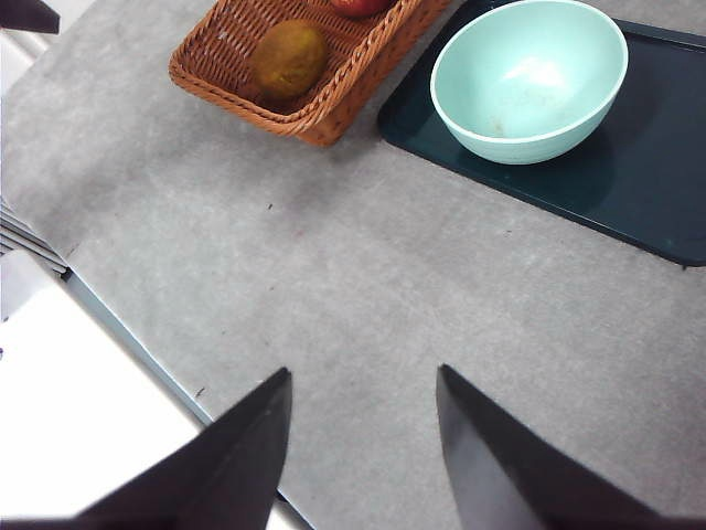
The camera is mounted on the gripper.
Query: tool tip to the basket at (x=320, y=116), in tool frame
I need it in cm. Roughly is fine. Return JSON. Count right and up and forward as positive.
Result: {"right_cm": -3, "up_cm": 4, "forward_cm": 27}
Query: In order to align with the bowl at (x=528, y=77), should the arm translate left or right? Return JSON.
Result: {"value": "right"}
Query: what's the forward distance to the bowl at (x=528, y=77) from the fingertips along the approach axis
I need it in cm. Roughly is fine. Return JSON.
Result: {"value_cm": 29}
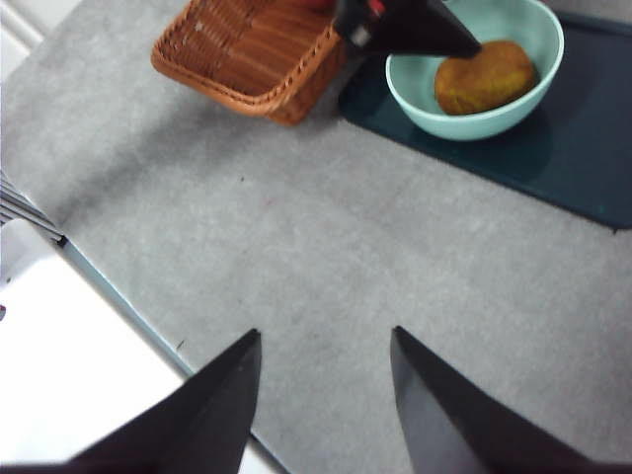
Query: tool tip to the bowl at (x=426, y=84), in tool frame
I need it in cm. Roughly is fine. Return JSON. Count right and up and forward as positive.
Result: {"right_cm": 8, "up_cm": 6, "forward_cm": 28}
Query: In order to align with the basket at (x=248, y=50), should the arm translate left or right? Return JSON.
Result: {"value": "left"}
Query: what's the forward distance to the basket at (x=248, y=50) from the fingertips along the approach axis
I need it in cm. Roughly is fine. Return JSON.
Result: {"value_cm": 41}
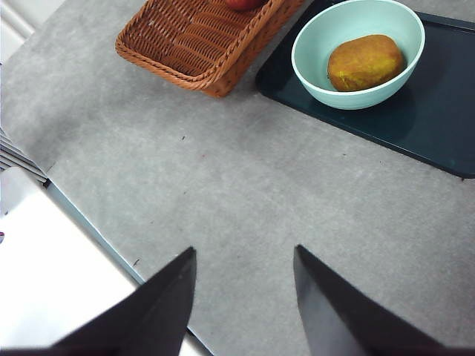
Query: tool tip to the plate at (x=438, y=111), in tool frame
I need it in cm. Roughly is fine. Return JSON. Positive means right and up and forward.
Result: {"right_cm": 19, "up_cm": 1, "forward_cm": 22}
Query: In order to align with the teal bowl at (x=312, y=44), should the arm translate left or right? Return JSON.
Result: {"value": "right"}
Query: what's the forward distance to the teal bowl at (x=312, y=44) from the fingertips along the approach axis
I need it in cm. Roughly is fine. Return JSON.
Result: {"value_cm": 28}
